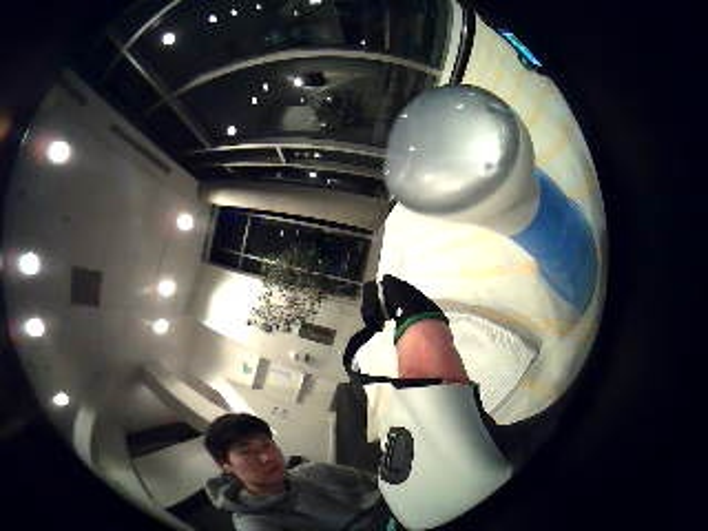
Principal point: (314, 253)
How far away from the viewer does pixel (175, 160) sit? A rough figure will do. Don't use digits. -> Two hundred forty centimetres
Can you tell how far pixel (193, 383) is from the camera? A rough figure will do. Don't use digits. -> Two hundred ninety-eight centimetres
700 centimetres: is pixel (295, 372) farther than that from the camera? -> No
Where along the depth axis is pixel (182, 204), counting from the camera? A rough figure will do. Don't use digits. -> Two hundred ninety centimetres
